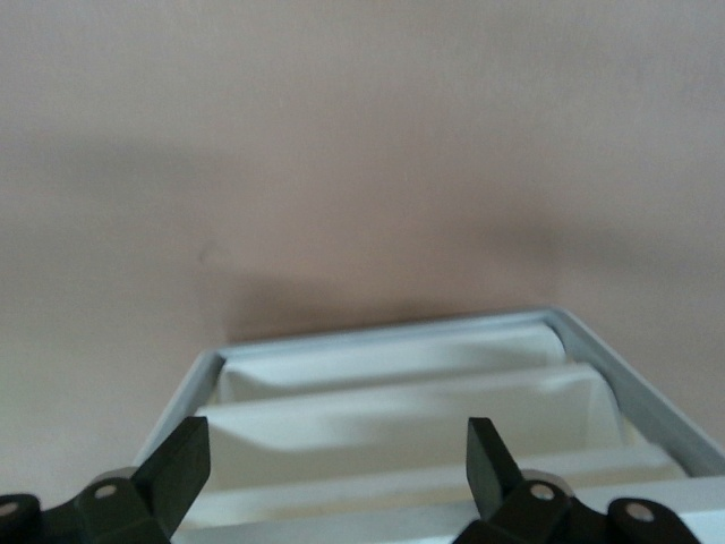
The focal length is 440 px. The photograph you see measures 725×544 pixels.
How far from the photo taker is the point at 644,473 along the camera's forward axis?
19.9 centimetres

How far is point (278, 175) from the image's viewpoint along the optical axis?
0.307 metres

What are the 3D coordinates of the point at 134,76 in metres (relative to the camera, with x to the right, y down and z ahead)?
(-0.151, -0.130, 0.283)

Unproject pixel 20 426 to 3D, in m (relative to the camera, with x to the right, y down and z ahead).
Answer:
(-0.304, 0.132, 0.384)

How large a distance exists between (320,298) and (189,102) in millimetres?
164

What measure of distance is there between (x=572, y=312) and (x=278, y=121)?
0.265 meters

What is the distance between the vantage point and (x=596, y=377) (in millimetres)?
265

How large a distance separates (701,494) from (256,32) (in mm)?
327

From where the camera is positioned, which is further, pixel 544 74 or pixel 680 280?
pixel 680 280

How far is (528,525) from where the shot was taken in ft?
0.298

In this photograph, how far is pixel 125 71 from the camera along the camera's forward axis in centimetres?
28.2

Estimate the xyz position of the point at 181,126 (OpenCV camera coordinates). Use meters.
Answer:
(-0.124, -0.102, 0.295)

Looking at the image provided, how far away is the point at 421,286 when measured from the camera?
1.110 ft

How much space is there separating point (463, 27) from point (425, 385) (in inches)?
8.89

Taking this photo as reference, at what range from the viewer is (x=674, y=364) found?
36.5 cm

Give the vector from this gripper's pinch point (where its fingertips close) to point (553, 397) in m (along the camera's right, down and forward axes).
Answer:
(0.126, 0.012, 0.105)

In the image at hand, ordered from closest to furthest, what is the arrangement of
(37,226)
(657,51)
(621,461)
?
(621,461), (657,51), (37,226)

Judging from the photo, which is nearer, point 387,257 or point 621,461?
point 621,461

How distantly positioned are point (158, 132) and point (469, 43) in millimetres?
214

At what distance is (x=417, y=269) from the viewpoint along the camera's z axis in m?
0.333

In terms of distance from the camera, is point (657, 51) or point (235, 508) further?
point (657, 51)

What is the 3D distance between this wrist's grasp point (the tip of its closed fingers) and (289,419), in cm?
11.9

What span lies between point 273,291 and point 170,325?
9.0 centimetres

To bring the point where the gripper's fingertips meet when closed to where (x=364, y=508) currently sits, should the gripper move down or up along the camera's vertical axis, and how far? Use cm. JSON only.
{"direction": "down", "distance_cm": 4.5}

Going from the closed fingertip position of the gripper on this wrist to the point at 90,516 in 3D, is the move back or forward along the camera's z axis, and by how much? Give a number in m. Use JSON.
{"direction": "back", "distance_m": 0.069}

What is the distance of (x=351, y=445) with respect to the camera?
0.911ft

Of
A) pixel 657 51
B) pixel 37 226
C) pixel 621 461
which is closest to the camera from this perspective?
pixel 621 461
